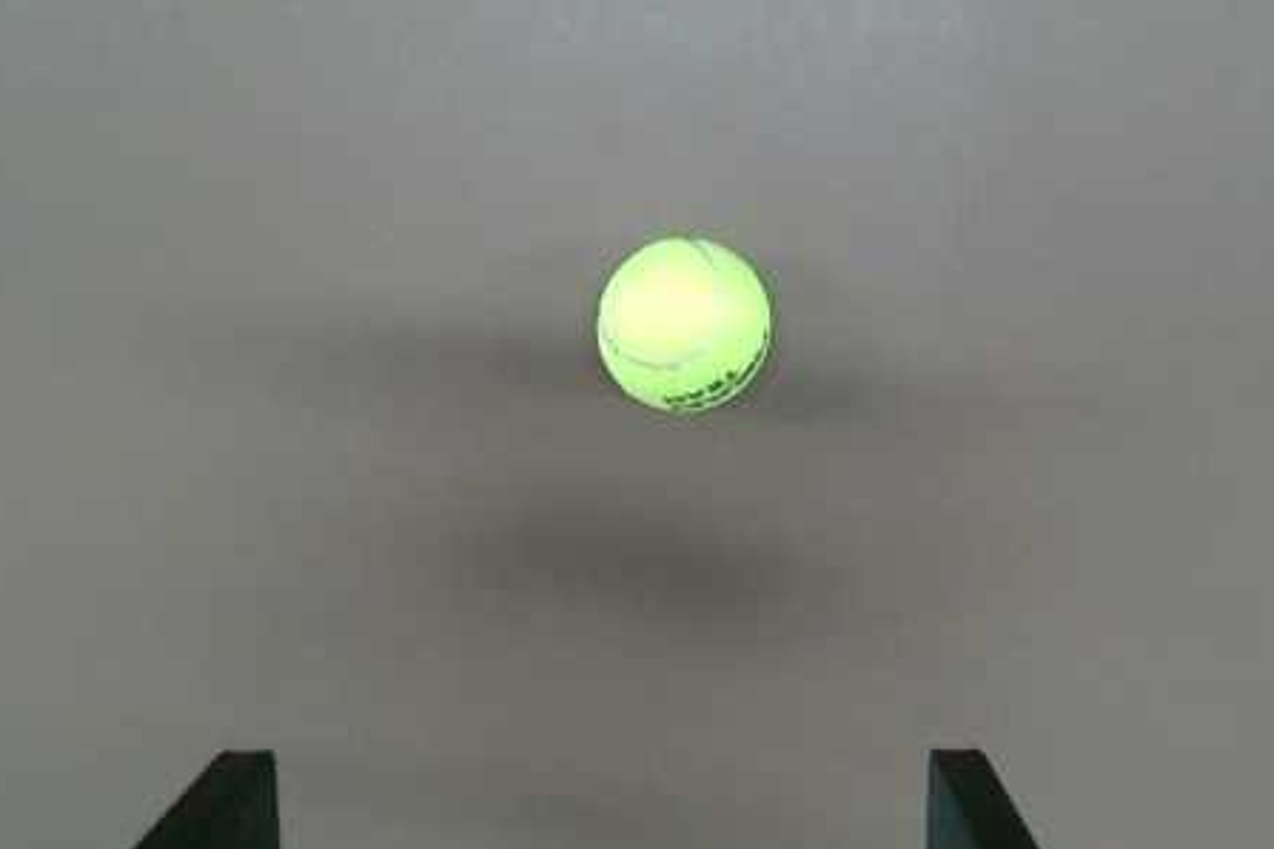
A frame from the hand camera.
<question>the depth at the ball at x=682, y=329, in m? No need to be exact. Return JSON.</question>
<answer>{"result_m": 0.40}</answer>
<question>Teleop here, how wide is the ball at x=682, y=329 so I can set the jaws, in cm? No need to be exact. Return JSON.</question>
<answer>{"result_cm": 7}</answer>
